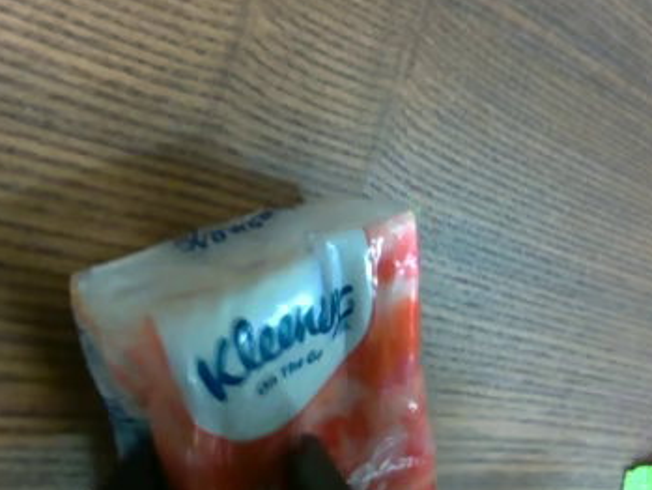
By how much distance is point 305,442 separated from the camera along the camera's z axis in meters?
0.088

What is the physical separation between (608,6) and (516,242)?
63 mm

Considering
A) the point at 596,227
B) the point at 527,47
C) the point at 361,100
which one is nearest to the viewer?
the point at 361,100

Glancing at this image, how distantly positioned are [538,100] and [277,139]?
0.243ft

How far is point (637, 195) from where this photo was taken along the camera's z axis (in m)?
0.188

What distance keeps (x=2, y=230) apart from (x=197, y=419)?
0.133 ft

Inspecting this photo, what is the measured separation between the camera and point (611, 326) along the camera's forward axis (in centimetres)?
19.4

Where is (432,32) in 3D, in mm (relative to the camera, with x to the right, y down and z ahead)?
(21, -43, 129)

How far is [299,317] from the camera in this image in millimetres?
83

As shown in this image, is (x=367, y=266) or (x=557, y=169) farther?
(x=557, y=169)

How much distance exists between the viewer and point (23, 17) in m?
0.081

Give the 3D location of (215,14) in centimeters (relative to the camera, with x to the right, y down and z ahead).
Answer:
(-1.8, -3.8, 9.9)

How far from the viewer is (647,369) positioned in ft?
0.697

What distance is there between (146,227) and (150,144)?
0.53 inches

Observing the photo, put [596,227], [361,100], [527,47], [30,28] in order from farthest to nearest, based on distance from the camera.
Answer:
[596,227] > [527,47] > [361,100] > [30,28]

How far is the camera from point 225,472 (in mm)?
79

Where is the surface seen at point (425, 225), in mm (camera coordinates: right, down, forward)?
(21, -4, 137)

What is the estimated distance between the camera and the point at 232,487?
3.14 inches

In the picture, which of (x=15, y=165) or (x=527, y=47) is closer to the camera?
(x=15, y=165)

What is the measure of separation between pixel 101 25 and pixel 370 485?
85mm

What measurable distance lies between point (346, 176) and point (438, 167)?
0.025m

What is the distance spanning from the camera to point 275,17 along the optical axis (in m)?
0.106

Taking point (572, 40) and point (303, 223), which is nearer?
point (303, 223)
